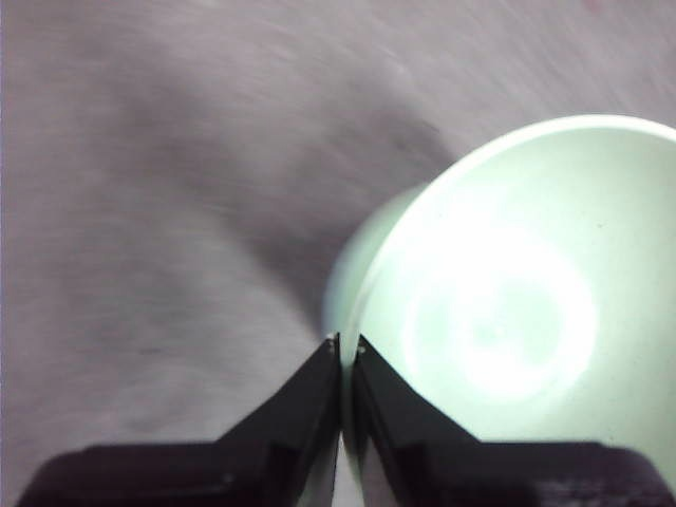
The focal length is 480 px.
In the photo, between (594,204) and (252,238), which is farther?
(252,238)

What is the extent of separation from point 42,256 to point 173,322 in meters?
0.079

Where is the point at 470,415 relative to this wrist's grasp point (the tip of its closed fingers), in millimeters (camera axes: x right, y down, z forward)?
(49, 36, 56)

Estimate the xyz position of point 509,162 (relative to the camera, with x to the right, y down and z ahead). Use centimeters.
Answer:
(5.2, -2.9, 15.2)

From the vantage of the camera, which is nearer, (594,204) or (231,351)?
(594,204)

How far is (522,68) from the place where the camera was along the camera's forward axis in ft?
1.088

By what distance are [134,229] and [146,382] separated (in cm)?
8.6

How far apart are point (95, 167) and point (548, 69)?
30.1 cm

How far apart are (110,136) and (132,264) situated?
0.077m

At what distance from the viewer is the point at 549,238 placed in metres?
0.179

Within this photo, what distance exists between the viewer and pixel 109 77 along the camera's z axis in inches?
11.27

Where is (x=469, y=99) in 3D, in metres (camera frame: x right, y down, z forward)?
(0.083, -0.103, 0.322)

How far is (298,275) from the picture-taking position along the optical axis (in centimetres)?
28.5

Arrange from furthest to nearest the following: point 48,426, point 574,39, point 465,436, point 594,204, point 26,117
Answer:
point 574,39, point 26,117, point 48,426, point 594,204, point 465,436

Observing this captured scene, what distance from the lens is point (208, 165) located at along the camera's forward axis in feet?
0.941

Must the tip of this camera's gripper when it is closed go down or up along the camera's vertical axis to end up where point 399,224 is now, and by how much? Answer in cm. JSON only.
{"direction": "up", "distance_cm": 3.4}

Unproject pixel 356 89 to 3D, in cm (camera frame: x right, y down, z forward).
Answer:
(0.7, -10.7, 31.1)

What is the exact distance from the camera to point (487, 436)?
187 mm

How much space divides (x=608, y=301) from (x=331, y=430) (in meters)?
0.128

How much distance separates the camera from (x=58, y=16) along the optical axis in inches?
11.36

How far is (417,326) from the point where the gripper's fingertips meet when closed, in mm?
60

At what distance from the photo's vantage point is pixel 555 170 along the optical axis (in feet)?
0.512

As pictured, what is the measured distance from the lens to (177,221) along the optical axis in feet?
0.913

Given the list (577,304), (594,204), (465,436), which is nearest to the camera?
(465,436)

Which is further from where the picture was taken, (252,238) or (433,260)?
(252,238)

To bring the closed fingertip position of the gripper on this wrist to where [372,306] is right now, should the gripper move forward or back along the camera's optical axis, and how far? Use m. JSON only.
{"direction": "forward", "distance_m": 0.035}

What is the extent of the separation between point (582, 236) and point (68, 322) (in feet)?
0.837
